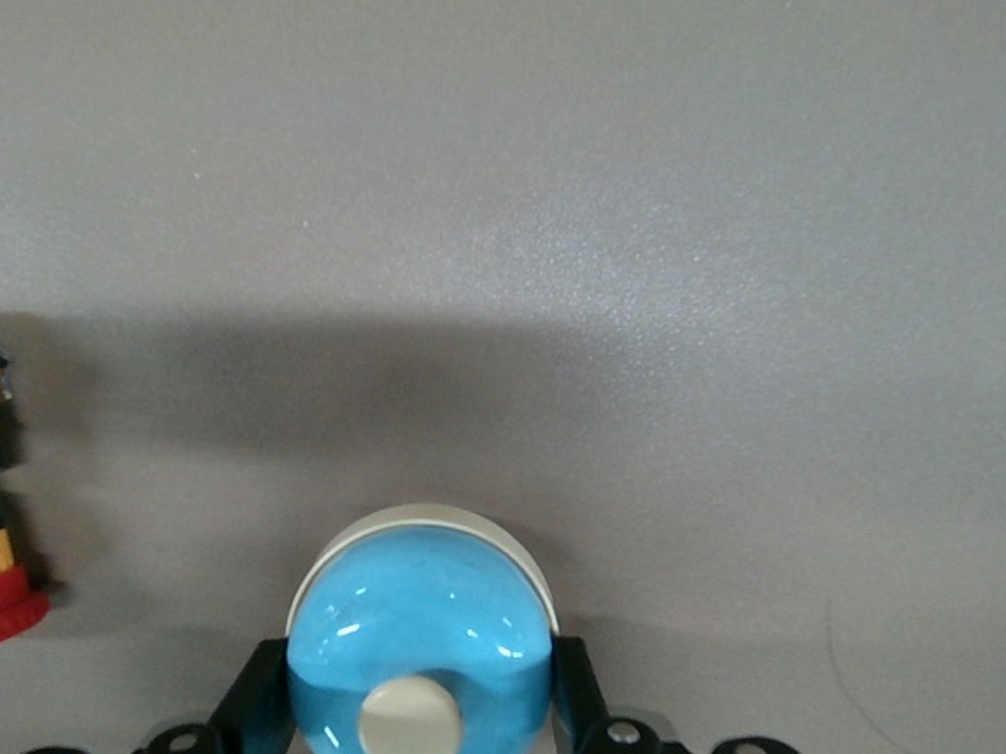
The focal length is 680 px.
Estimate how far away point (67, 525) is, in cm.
16.4
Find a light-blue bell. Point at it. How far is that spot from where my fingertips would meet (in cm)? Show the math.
Where the fingertips would meet: at (420, 668), depth ~ 16.4 cm
Light-blue bell: at (419, 628), depth ~ 12.4 cm
Forward = object depth - fingertip depth = 12.4 - 16.4 = -4.0 cm
Right of the fingertips ~ 0.3 cm
Down from the fingertips ~ -2.2 cm
Straight-line distance = sqrt(forward**2 + right**2 + down**2) = sqrt((-4.0)**2 + 0.3**2 + (-2.2)**2) = 4.6 cm
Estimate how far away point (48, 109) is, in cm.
15.2
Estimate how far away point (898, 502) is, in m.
0.16
